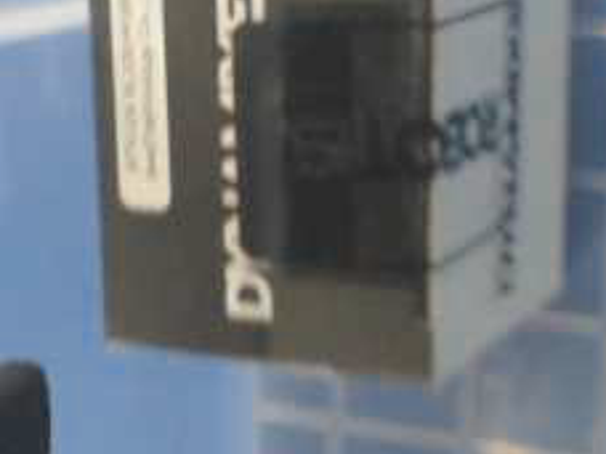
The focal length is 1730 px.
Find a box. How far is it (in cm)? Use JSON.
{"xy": [333, 59], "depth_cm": 20.6}
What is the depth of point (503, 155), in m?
0.223
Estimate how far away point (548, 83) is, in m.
0.234
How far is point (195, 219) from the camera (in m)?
0.219
